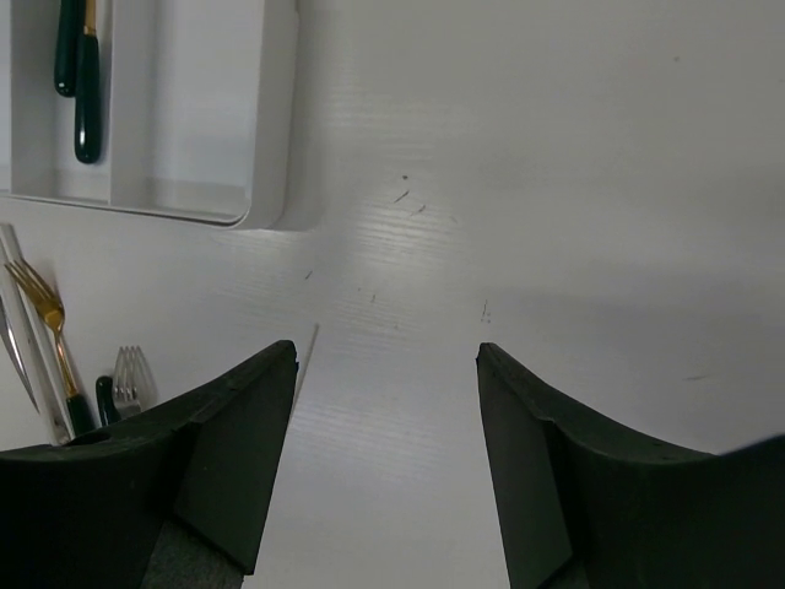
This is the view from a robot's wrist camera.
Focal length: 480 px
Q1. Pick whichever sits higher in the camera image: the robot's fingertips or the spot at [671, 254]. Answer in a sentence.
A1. In the camera image, the spot at [671, 254] appears higher than the robot's fingertips.

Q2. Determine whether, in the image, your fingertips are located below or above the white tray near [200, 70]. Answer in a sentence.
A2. The fingertips appear below the white tray near [200, 70] in the image.

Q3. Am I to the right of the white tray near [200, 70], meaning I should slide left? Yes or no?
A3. yes

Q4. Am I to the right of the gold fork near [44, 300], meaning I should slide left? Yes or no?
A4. yes

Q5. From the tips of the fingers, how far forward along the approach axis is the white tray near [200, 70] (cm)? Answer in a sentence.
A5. Along where the gripper points, the separation between its tips and the white tray near [200, 70] is 22.9 centimetres.

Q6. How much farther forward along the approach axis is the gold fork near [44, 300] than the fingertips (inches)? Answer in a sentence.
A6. In the gripper's forward direction, the gap from the tips to the gold fork near [44, 300] measures 5.9 inches.

